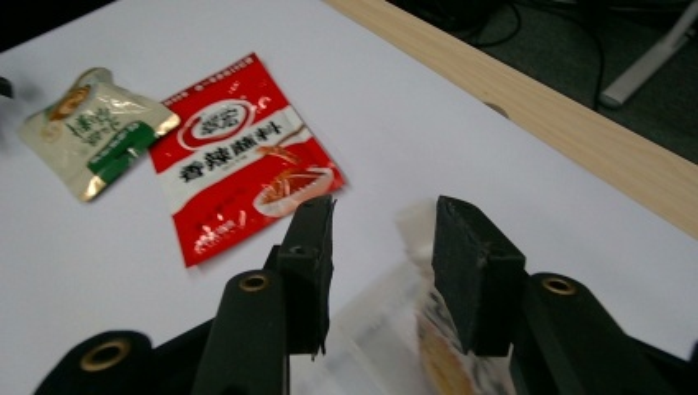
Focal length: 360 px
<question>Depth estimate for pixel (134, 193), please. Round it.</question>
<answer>36 cm.</answer>
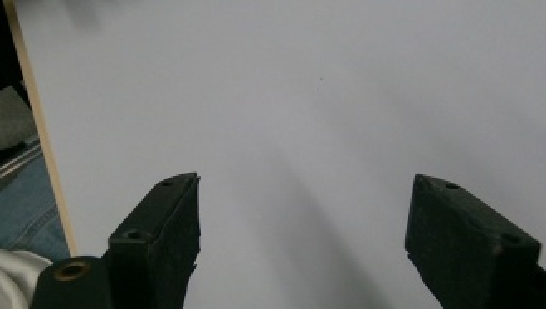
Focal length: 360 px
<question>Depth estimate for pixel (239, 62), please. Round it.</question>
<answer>22 cm.</answer>
